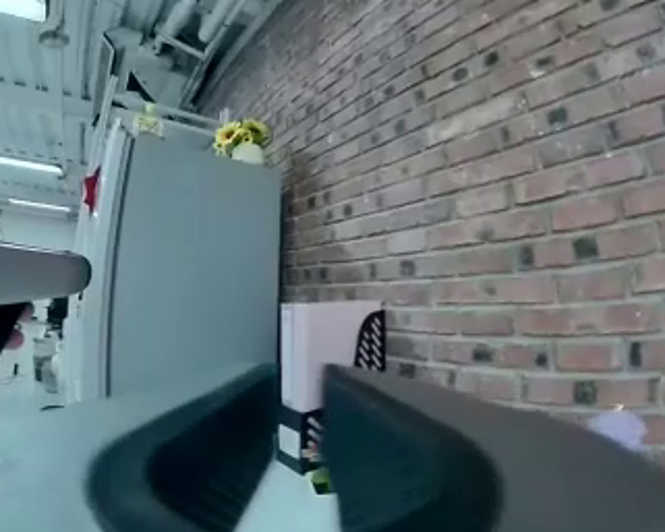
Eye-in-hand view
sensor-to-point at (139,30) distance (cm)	168.6
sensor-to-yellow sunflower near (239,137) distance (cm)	95.4
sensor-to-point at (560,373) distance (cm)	49.0
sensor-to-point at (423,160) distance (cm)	70.4
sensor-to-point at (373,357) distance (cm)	73.0
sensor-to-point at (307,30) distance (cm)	108.6
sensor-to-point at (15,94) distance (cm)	190.9
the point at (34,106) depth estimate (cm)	208.4
